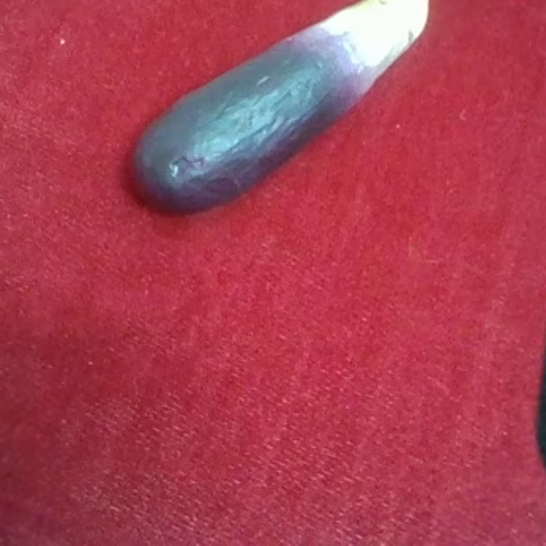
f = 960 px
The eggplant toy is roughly 0.039m across.
